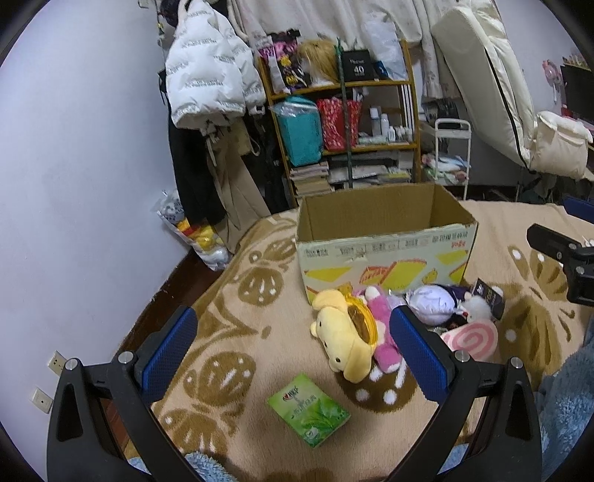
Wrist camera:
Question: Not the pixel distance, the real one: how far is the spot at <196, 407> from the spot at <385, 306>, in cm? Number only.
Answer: 27.7

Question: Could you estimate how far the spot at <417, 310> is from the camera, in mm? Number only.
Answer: 237

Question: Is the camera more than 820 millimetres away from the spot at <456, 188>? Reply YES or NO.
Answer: YES

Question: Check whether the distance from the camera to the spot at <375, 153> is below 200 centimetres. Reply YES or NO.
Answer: YES

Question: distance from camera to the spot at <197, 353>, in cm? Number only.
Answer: 30.6

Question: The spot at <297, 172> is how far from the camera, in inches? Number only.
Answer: 42.8

